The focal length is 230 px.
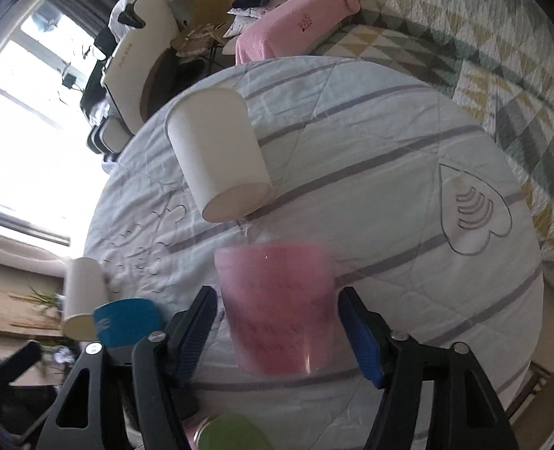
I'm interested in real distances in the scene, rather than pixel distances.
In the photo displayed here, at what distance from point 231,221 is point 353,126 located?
12.3 centimetres

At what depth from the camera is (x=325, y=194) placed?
6.19 inches

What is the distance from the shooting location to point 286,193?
16.8 centimetres

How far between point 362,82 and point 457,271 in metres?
0.175

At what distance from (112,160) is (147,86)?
1.919 ft

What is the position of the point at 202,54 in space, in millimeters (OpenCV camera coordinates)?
(-464, -1079, 1112)

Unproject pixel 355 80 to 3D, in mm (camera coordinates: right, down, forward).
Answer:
(72, -134, 176)

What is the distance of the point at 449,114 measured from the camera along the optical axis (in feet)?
0.449

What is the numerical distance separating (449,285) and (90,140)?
202.6 centimetres

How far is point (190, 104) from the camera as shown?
0.144 meters

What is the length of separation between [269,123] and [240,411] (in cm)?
24.2

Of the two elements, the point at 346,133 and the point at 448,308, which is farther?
the point at 346,133

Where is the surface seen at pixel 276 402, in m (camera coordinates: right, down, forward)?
(0.000, 0.125, 0.128)

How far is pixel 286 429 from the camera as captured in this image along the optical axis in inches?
4.69

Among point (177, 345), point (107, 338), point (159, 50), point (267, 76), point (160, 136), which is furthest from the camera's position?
point (159, 50)

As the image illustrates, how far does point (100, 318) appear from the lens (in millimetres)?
132

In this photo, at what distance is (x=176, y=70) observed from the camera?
1.310 m

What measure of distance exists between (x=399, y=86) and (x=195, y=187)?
191mm

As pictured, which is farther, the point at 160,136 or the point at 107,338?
the point at 160,136

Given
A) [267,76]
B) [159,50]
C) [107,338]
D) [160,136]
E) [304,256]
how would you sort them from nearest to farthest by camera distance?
[304,256] → [107,338] → [267,76] → [160,136] → [159,50]

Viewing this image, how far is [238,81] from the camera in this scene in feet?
0.755

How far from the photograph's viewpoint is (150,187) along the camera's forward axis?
23.3cm

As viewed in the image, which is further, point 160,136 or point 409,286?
point 160,136
